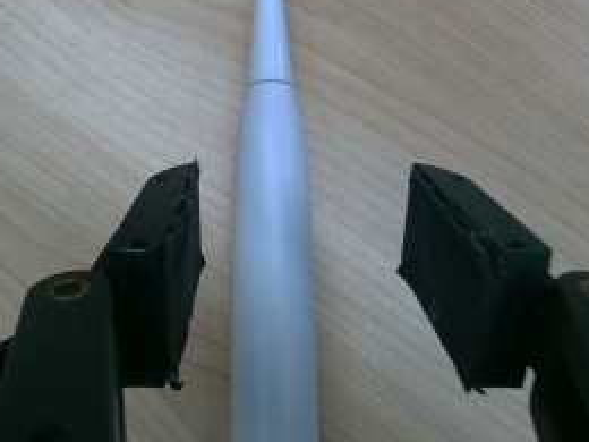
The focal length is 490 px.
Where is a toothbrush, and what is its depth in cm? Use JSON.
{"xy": [275, 323], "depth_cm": 12.9}
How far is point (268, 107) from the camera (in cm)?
15.4
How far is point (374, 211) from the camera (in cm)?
16.9
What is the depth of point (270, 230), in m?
0.15
